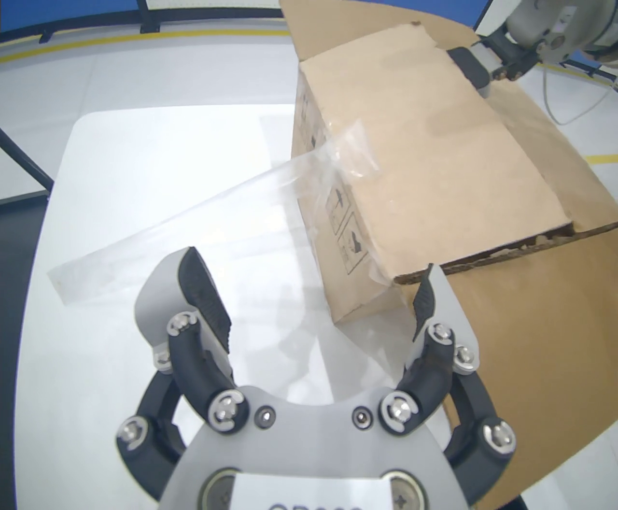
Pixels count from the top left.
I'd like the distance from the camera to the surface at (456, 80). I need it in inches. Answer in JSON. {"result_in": 7.8}
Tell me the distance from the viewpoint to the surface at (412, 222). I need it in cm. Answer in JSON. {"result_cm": 15.3}
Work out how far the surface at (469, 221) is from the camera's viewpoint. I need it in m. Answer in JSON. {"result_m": 0.154}
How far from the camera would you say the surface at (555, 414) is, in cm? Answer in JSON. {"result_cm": 11.6}
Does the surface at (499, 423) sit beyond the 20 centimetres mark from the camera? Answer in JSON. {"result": false}
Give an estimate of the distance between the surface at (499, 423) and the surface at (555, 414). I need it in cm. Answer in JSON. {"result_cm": 10.6}
